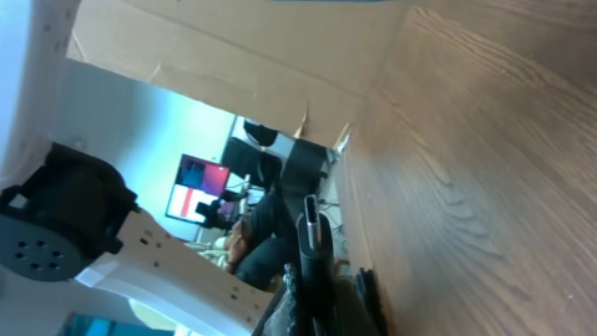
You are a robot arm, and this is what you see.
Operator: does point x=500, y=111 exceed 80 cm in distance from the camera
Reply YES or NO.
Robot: NO
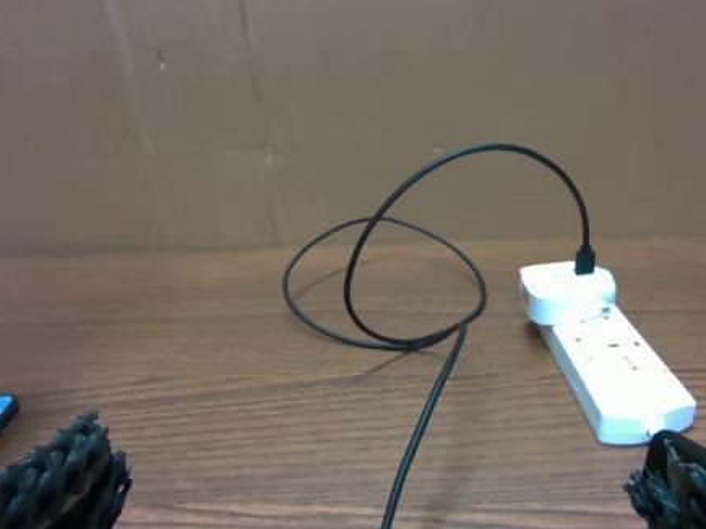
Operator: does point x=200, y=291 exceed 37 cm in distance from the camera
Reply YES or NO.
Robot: YES
